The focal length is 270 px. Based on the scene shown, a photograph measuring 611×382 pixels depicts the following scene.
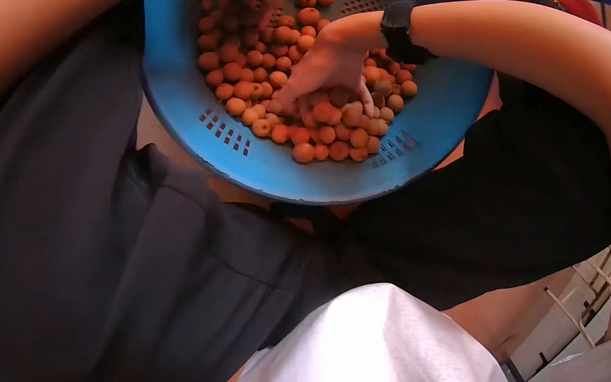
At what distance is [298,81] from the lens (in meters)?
0.245

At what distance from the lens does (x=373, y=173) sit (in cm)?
30.0

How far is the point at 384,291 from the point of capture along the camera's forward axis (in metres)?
0.198

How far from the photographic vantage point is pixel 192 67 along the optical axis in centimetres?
24.8

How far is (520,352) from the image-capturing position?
4.675 ft

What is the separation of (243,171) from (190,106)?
0.086 metres

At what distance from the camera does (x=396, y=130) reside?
32.8cm

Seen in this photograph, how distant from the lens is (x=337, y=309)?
6.93 inches

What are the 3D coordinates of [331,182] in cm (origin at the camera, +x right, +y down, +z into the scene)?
(2.9, -1.0, 29.7)

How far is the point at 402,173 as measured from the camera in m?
0.290

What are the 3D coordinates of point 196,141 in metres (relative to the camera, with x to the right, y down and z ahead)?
(-0.101, -0.047, 0.233)

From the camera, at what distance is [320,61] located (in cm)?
21.8

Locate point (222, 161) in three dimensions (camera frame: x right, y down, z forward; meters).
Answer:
(-0.079, -0.029, 0.246)
